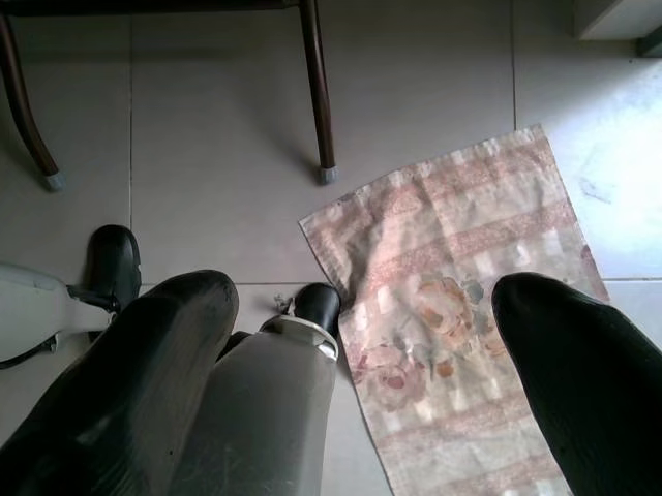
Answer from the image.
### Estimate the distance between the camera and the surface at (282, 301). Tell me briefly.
It's about 62.4 cm away.

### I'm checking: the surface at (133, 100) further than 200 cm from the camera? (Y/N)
N.

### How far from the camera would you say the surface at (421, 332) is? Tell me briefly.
I'd estimate 61.7 cm.

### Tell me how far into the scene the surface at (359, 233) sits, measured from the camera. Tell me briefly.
Estimated at 62.3 cm.

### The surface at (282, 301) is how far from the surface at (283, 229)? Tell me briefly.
approx 10.7 cm

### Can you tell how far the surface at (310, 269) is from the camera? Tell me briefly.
62.4 cm, roughly.

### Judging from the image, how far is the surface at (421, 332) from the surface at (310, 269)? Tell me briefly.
approx 18.9 cm

